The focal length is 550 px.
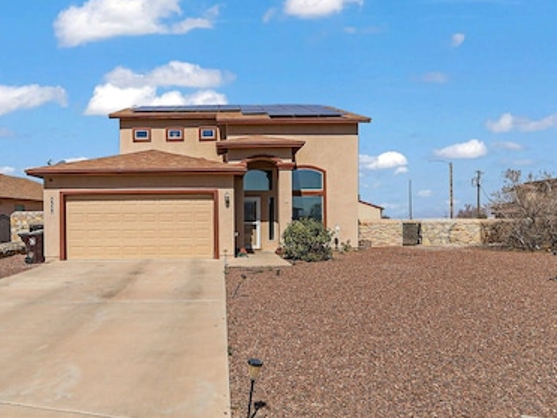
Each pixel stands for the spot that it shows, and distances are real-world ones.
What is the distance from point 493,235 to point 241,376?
22138mm

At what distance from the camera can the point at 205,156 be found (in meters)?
24.2

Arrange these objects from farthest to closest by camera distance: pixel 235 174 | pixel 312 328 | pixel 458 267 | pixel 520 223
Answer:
1. pixel 520 223
2. pixel 235 174
3. pixel 458 267
4. pixel 312 328

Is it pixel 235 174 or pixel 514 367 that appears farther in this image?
pixel 235 174

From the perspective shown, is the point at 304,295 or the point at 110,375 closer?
the point at 110,375

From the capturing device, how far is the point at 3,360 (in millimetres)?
6956

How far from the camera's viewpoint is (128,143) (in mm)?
24065

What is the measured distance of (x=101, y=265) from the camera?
53.4 feet

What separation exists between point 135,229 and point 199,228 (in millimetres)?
2151

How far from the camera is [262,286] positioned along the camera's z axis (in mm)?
12633

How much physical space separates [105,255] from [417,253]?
1112cm

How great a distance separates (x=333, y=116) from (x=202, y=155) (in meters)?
5.84

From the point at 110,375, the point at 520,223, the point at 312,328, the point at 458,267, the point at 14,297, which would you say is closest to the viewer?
the point at 110,375

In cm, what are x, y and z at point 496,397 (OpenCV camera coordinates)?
(222, 194, 591)

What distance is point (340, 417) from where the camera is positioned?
5.37 meters

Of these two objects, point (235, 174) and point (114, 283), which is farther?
point (235, 174)

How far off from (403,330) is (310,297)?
296cm

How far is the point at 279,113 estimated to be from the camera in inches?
958

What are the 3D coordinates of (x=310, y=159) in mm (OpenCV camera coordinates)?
(1292, -2051, 23363)

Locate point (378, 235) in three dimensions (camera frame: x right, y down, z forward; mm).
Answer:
(4821, 1336, 27794)

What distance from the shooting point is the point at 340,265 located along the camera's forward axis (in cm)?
1641

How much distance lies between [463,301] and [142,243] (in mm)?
10961

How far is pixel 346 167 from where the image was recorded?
23.6m
